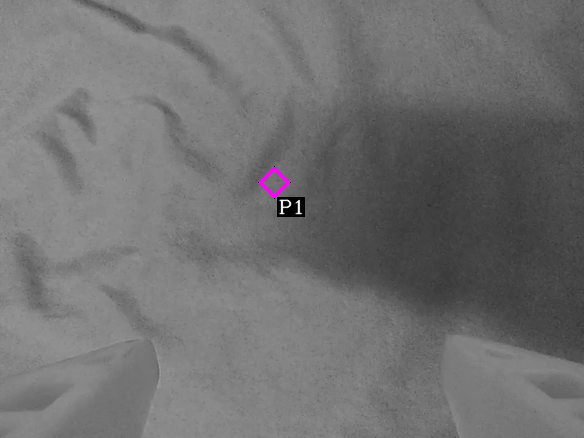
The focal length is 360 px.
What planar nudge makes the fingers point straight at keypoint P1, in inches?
0.4 to the left and 0.3 up
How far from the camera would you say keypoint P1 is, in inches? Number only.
7.6
